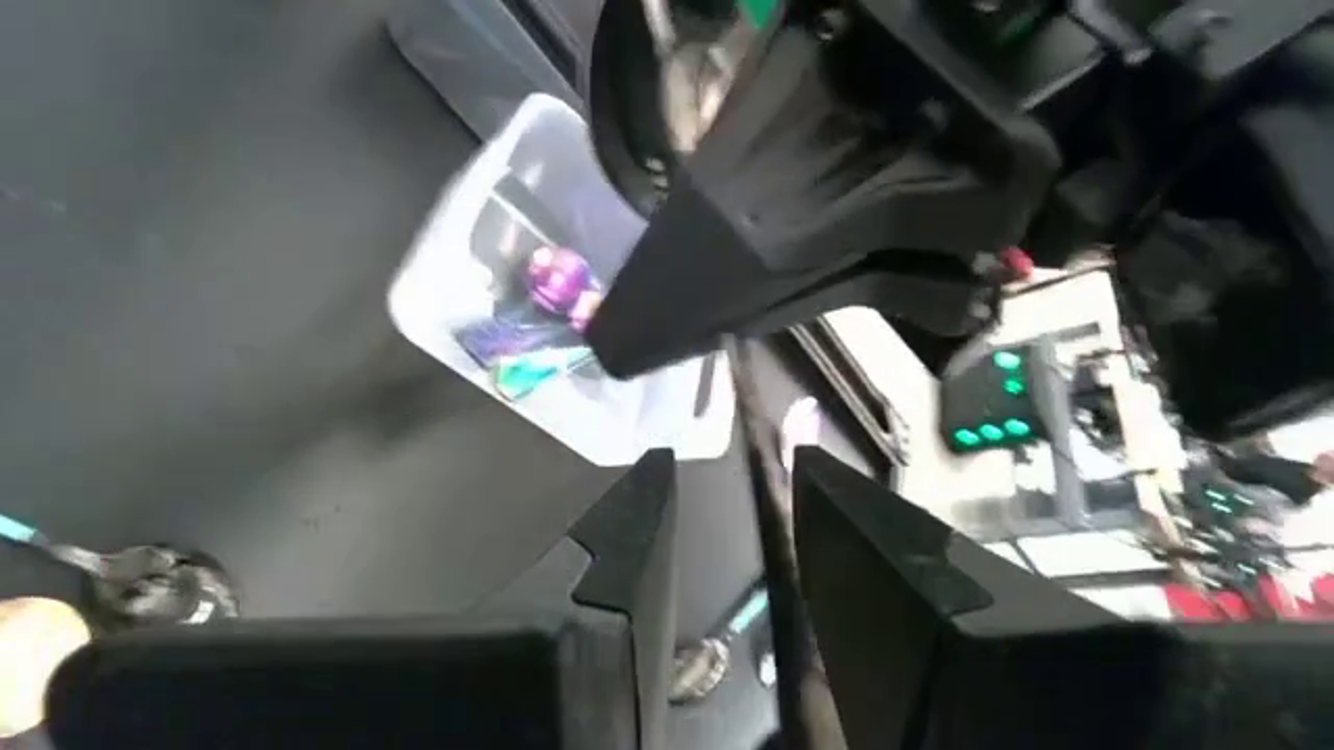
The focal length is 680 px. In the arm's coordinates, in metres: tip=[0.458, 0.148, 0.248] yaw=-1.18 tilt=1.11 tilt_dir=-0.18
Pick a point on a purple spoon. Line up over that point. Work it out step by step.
Purple spoon: pixel (555, 276)
Going straight down, the gripper lands at: (216, 626)
Error right in the image ~ 0.120 m
Error up in the image ~ 0.215 m
Image right, in the arm's axes = (cos(yaw), sin(yaw)) = (cos(-1.18), sin(-1.18)) = (0.381, -0.925)
Image up, in the arm's axes = (-sin(yaw), cos(yaw)) = (0.925, 0.381)
Move = error right * image right + error up * image up = 0.120 * (0.381, -0.925) + 0.215 * (0.925, 0.381) = (0.245, -0.029) m
Target = tip + move = (0.458, 0.148) + (0.245, -0.029) = (0.703, 0.119) m
Distance to move = sqrt(0.245**2 + (-0.029)**2) = 0.247 m
Lined up before moving (within 0.02 m)? 0.247 >= 0.02, so no
